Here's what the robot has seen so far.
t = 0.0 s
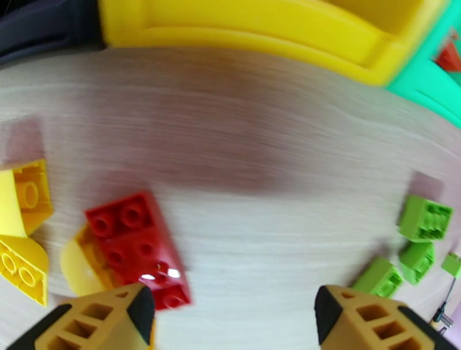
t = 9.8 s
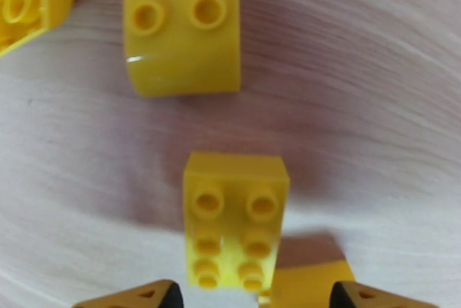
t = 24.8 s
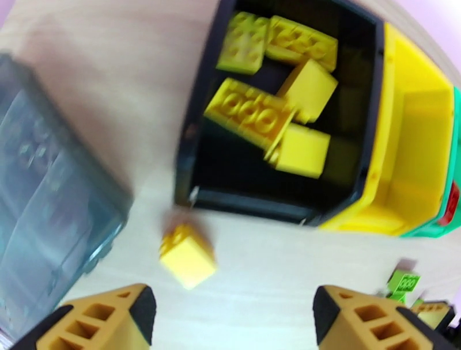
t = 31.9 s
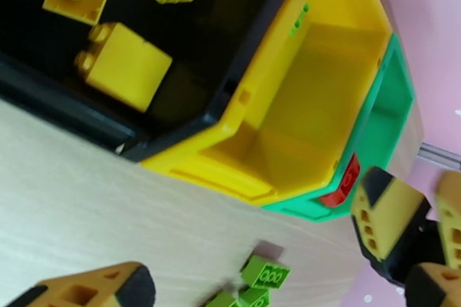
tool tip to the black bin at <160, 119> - 9.8cm
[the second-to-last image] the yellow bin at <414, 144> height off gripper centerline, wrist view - up 2.6cm
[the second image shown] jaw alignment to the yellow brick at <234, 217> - left 0.8cm, then up 2.7cm
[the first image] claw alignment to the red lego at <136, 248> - left 4.3cm, then up 1.5cm
